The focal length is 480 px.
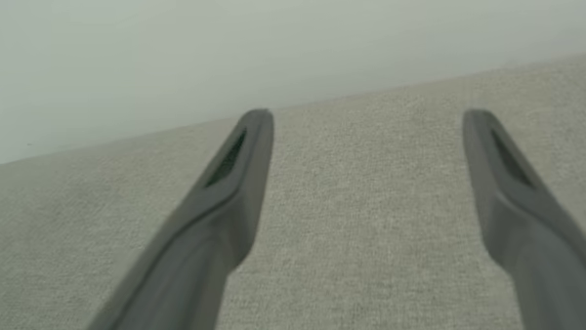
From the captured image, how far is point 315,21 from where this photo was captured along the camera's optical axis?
58.1 cm

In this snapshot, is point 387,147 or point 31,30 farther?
point 31,30

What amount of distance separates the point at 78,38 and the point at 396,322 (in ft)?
2.036

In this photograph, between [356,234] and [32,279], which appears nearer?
[356,234]

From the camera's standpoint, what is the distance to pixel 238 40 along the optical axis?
625 millimetres

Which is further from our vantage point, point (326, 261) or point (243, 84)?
point (243, 84)

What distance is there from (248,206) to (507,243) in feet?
0.150

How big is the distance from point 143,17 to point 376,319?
0.534m

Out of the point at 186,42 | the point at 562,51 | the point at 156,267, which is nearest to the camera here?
the point at 156,267

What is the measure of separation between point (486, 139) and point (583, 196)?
0.201 metres

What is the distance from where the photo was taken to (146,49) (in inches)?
26.36

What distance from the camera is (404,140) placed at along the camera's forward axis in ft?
1.145

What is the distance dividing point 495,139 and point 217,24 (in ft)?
1.876

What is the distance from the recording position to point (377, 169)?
33.3cm

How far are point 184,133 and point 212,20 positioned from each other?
18.0cm

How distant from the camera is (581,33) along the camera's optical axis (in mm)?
505

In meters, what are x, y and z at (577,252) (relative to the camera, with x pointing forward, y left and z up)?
(0.068, -0.042, -0.013)

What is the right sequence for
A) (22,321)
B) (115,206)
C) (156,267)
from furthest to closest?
(115,206)
(22,321)
(156,267)

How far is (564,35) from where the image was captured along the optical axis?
0.512 m

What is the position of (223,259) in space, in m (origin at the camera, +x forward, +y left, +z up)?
(0.084, 0.011, -0.015)

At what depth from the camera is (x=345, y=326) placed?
24.9cm

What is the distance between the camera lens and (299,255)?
0.297 m

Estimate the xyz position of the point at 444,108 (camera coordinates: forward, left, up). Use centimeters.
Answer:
(37.0, -12.1, 4.4)
